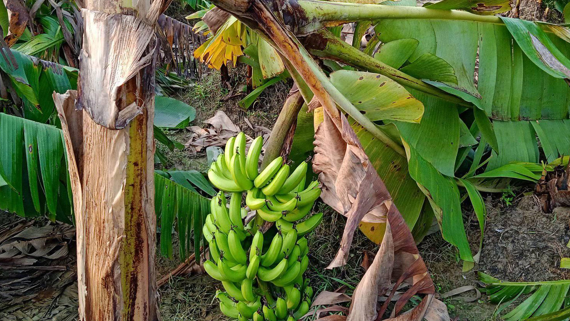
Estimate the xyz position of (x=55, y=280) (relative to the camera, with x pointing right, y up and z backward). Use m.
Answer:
(-0.96, -0.50, -1.97)

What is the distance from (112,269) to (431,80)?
48.1 inches

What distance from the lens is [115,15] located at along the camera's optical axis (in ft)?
2.99

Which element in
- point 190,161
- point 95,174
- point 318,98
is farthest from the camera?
point 190,161

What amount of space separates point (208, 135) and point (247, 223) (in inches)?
48.4

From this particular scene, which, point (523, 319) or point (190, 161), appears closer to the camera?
point (523, 319)

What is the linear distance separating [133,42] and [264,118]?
87.0 inches

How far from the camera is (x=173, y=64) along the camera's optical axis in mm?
2567

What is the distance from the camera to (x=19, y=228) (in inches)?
83.7

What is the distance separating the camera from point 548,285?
62.0 inches

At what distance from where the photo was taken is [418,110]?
1.34 metres

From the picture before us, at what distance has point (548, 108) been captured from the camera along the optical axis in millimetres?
1845

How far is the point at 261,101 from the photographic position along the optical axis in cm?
320

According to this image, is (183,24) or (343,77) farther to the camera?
(183,24)

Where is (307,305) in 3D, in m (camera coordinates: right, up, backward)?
(0.08, -0.51, -1.67)

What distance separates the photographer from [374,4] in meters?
1.57

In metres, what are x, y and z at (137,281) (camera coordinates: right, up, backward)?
(-0.34, -0.27, -1.08)

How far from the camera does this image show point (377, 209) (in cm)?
129

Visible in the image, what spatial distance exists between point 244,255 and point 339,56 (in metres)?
0.73

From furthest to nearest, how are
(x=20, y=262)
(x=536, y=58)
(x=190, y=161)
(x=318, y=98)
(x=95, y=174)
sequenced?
(x=190, y=161), (x=20, y=262), (x=536, y=58), (x=318, y=98), (x=95, y=174)

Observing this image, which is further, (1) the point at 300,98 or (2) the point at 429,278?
(1) the point at 300,98

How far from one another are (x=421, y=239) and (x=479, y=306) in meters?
0.30

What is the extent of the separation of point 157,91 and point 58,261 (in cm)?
158
